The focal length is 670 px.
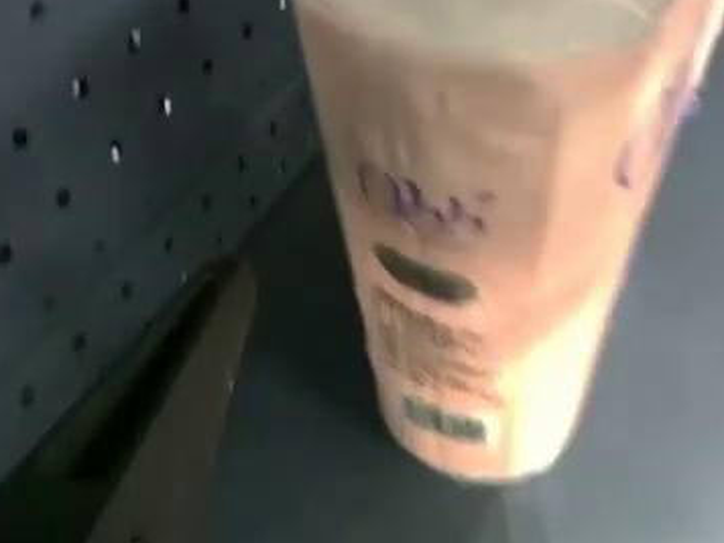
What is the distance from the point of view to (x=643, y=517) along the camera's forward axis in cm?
22.2

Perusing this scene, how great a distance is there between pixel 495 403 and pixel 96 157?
0.545ft

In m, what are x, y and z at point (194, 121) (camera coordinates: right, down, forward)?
(-0.066, -0.060, 0.289)

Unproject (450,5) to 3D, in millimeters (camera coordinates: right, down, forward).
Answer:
(12, -37, 95)

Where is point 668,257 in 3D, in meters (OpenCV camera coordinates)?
(0.134, -0.006, 0.281)

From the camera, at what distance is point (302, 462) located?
260 mm

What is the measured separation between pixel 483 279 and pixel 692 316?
0.167 m

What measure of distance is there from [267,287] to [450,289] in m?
0.176

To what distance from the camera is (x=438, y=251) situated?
135 mm

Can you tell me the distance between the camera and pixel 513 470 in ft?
0.760

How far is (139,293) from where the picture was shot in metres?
0.291

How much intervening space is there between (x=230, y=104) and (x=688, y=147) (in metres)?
0.217

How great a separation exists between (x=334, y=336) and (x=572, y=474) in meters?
0.114

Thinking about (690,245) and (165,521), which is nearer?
(165,521)

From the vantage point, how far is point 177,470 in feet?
0.312

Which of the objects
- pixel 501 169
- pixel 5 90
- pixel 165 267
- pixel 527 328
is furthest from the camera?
pixel 165 267

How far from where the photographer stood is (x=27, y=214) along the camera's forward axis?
0.241 meters

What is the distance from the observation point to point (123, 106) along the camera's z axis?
0.848ft

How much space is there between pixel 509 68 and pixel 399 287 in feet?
0.225

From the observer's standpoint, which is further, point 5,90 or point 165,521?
point 5,90

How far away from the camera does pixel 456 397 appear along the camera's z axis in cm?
18.8

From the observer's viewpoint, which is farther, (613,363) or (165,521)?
(613,363)

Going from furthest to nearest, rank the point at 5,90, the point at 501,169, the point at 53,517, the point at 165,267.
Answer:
the point at 165,267 > the point at 5,90 > the point at 501,169 > the point at 53,517
